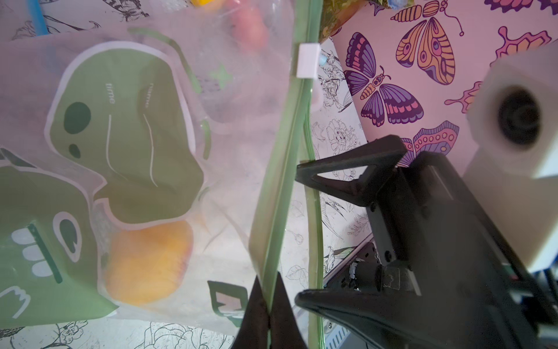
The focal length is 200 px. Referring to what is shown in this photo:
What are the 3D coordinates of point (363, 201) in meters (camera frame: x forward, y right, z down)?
(0.174, 0.084, 0.026)

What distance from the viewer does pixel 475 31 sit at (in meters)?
0.431

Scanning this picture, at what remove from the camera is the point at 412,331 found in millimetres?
84

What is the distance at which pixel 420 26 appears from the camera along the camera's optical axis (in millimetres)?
495

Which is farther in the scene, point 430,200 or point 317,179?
point 317,179

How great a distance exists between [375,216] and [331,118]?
0.448 m

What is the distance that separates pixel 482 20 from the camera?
420mm

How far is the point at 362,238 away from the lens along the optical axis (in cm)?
52.9

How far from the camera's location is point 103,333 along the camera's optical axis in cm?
23.1

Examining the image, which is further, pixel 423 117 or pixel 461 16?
pixel 423 117

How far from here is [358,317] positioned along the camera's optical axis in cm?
9.2

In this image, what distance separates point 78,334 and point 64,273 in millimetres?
66

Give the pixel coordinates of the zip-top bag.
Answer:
[236, 135]

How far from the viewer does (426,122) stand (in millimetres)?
536

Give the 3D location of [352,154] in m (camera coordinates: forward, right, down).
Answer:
(0.147, 0.062, -0.012)

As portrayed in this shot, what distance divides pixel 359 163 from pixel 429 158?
0.047 m

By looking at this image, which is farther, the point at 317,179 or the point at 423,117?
the point at 423,117

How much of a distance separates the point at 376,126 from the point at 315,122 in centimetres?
24.9
